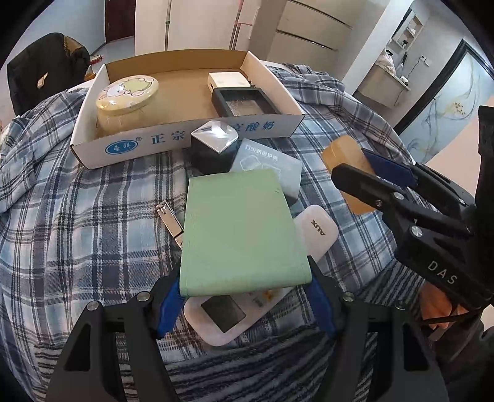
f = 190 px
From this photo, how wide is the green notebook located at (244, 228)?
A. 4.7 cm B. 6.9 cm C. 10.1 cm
B
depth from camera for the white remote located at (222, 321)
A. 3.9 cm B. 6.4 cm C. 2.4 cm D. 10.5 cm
D
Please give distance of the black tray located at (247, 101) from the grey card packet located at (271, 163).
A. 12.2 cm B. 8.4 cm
A
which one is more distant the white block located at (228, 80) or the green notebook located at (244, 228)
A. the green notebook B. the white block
B
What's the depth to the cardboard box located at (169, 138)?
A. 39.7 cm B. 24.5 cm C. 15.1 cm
C
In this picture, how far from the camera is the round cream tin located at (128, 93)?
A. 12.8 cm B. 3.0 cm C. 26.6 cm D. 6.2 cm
A
